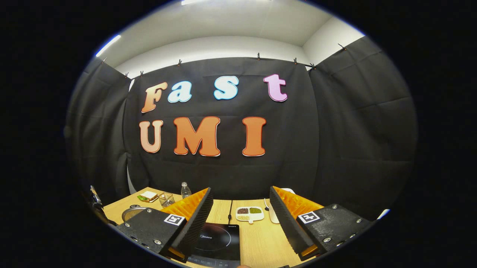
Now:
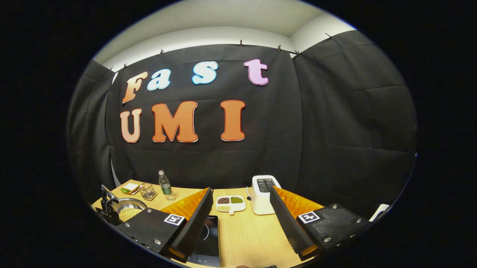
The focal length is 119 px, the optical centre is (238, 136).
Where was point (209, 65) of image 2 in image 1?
[230, 80]
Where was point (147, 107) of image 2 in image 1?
[169, 119]
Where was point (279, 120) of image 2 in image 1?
[297, 135]
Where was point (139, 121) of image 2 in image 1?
[160, 133]
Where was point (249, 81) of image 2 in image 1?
[269, 98]
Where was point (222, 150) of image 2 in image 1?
[243, 165]
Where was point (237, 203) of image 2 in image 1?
[255, 213]
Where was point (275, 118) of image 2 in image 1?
[294, 134]
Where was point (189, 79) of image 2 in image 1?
[210, 94]
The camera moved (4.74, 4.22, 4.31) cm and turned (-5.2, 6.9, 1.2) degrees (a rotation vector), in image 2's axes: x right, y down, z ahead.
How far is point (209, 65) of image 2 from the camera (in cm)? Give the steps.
Match in image 1: (230, 80)
Lens distortion: too large to triangulate
Depth ≈ 72.3 cm
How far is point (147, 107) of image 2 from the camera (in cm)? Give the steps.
Match in image 1: (169, 119)
Lens distortion: too large to triangulate
Depth ≈ 66.7 cm
